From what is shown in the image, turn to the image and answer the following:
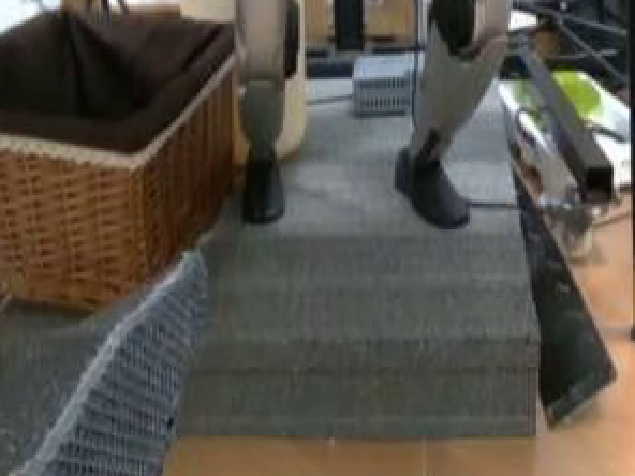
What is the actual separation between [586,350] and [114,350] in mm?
862

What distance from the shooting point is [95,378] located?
0.302ft

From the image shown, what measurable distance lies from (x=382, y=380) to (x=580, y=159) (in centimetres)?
50.3

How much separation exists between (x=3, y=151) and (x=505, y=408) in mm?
667

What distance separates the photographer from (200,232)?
1.126 meters

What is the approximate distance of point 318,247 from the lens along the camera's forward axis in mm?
1059

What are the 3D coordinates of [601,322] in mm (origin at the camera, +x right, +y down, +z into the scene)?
(437, 97, 1011)

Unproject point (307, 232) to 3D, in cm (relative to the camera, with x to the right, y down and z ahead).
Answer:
(-1.0, -0.6, 109.6)

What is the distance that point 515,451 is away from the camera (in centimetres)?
84.2

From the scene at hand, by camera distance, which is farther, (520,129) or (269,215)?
(520,129)

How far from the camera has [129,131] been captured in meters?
0.903

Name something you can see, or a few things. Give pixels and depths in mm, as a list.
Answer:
- dark foam platform [363, 320]: 898 mm
- wicker basket [71, 155]: 902 mm

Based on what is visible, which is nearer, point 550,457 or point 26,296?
point 550,457

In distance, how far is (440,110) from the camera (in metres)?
0.999

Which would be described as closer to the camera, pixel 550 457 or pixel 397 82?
pixel 550 457

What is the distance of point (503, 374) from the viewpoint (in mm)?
843

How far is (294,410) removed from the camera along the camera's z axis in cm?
90.7

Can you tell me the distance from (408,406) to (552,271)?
295 mm
